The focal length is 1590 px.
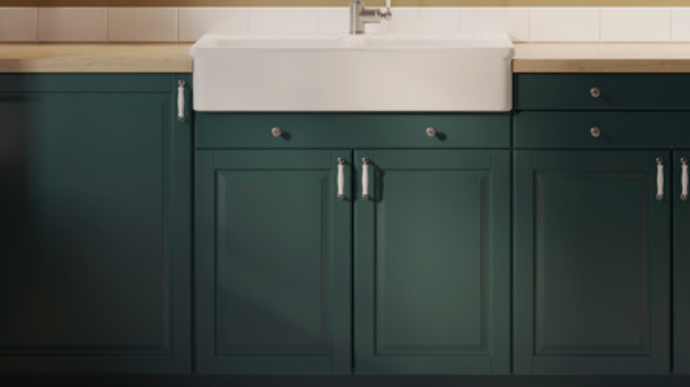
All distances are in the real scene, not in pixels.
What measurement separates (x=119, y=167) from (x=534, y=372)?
118cm

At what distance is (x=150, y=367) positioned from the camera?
162 inches

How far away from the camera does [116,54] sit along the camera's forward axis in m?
4.09

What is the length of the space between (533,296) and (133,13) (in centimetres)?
144

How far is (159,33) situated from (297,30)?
395mm

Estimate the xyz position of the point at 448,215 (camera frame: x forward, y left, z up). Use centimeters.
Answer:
(401, -26, -5)

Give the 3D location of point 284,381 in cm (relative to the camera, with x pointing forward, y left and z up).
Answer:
(416, 16, -49)

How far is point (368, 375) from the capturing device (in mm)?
4110

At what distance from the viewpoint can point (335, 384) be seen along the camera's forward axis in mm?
4145

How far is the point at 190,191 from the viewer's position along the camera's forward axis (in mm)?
4038

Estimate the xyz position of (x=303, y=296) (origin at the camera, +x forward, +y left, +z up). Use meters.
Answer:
(4.07, 0.11, -0.26)

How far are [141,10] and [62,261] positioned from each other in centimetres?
86

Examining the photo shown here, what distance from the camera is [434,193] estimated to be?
4006mm

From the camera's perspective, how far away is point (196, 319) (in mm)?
4087

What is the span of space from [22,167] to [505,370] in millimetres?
1334

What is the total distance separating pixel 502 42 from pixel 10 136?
1311 mm

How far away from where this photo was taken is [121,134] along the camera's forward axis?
13.2ft

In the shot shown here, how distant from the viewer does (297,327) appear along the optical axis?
408cm
